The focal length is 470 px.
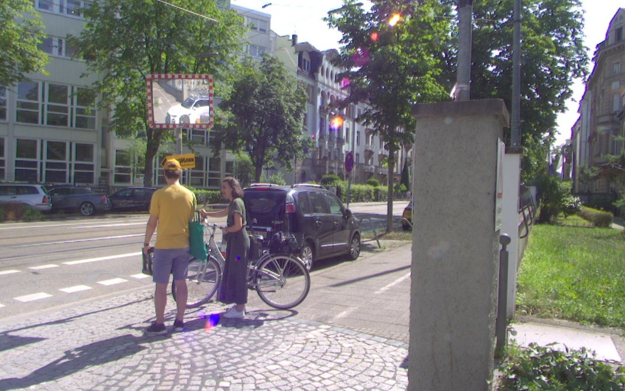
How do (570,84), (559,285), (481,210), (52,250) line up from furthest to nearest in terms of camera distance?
(570,84), (52,250), (559,285), (481,210)

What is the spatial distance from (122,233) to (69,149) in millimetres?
20361

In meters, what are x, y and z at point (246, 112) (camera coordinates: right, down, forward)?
(-5.19, -6.15, 35.94)

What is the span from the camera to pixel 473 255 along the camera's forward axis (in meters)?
2.76

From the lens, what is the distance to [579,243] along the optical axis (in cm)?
1294

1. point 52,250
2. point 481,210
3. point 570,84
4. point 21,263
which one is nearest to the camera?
point 481,210

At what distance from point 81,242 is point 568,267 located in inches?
426

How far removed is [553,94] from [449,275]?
22.7 meters

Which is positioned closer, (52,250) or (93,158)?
(52,250)

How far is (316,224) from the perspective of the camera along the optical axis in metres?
9.18

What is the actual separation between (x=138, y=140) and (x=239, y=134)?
7.71m

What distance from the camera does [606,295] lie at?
6.61 metres

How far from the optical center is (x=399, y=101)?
15.6 m

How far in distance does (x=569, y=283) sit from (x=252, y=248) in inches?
190

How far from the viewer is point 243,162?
47.1m

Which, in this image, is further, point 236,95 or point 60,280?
point 236,95

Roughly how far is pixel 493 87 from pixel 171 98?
23.6 m

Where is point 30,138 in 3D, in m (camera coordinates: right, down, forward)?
(-18.53, -3.64, 29.50)

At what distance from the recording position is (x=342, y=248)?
34.0 ft

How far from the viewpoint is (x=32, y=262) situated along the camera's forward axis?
8.55 metres

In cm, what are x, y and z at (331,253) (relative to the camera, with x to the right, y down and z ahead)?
(38, 115, 981)

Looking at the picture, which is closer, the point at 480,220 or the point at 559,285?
the point at 480,220

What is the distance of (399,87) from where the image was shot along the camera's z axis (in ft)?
50.6
